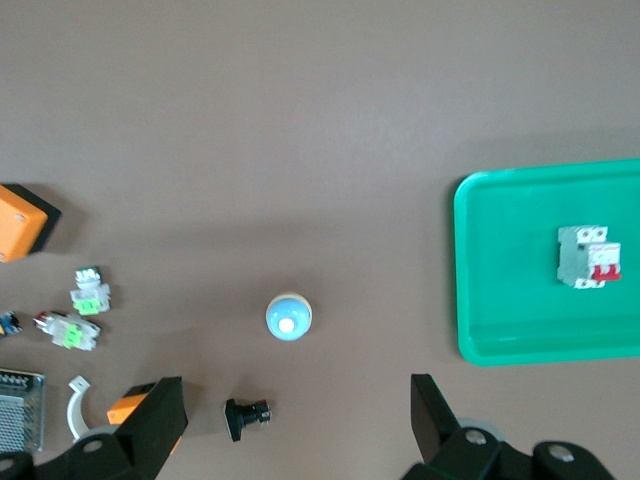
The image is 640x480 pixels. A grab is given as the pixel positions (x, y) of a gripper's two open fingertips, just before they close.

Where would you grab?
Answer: [[261, 305], [318, 322]]

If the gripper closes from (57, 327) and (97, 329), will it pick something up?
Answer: No

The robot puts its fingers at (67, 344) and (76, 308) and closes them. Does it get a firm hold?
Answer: Yes

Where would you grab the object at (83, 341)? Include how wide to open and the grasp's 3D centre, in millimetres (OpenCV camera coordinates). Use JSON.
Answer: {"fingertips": [[55, 297], [79, 353]], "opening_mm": 88, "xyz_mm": [-368, 122, 554]}

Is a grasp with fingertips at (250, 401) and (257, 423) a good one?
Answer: Yes

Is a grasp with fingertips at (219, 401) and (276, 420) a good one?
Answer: Yes

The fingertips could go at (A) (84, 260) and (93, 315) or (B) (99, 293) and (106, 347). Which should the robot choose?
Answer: A

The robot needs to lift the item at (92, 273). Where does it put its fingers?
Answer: [[74, 263], [111, 316]]

